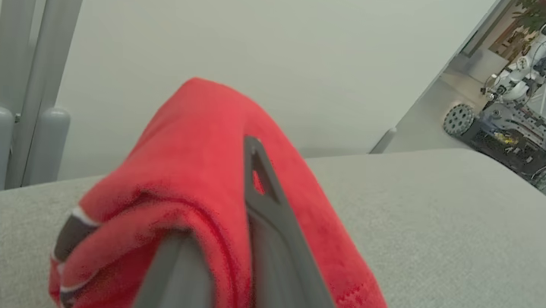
Query: What's the distance from my viewpoint to the grey seat at (x=494, y=268) (mm)? Roughly is fine. Use a full sentence.
Result: The depth of the grey seat at (x=494, y=268) is 436 mm.
Query: Which is the more faraway one, the spot at (x=513, y=197) or the spot at (x=500, y=223)? Use a full sentence.
Result: Between the spot at (x=513, y=197) and the spot at (x=500, y=223), the one lying at greater depth is the spot at (x=513, y=197).
Query: Range to the spot at (x=483, y=268) (mm)? Roughly is fine. Use a full sentence.
Result: The spot at (x=483, y=268) lies at roughly 424 mm from the camera.
Query: From this vantage point, how far off is the spot at (x=119, y=147) (mm)? Roughly is fine. Use a full sentence.
Result: The estimated depth of the spot at (x=119, y=147) from the camera is 580 mm.
Query: Which is the far one, the spot at (x=80, y=74) or the spot at (x=243, y=281)? Use a full sentence.
Result: Depth comparison of the spot at (x=80, y=74) and the spot at (x=243, y=281): the farther is the spot at (x=80, y=74).
Query: What distance separates the spot at (x=521, y=35) from the camera (mm)? Roughly is fine. Use a full sentence.
Result: The z-distance from the camera to the spot at (x=521, y=35) is 3931 mm.
